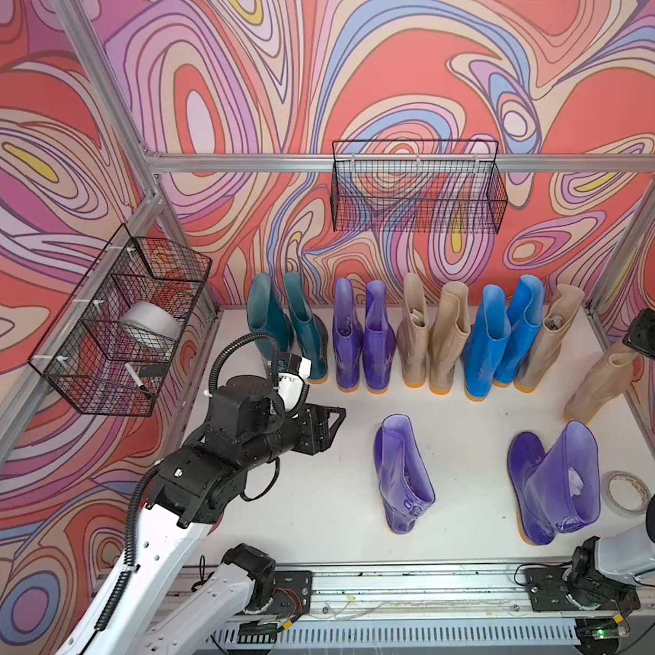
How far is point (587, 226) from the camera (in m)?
1.064
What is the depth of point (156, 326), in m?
0.744
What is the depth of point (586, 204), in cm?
101.7
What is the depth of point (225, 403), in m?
0.465
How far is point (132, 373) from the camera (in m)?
0.751
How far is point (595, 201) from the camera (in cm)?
101.2
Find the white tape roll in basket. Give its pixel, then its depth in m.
(146, 315), 0.756 m
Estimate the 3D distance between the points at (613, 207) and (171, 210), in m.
1.105
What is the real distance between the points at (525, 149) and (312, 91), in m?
0.486
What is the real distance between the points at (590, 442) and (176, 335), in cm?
74.6
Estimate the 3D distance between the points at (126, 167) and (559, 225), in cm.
103.8
